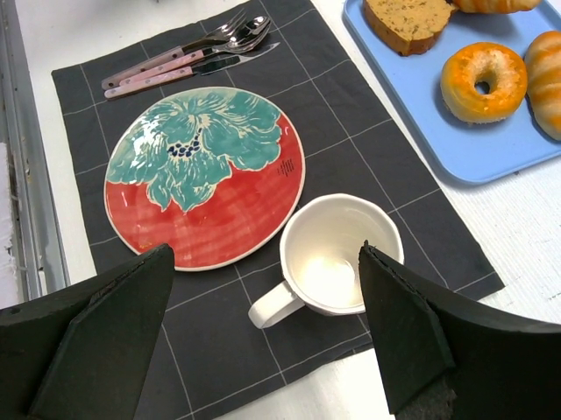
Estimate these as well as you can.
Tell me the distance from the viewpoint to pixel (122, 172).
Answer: 38.0 centimeters
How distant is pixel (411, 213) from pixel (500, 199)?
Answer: 9.3 centimeters
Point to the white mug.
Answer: (337, 255)
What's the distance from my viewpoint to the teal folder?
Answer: not found
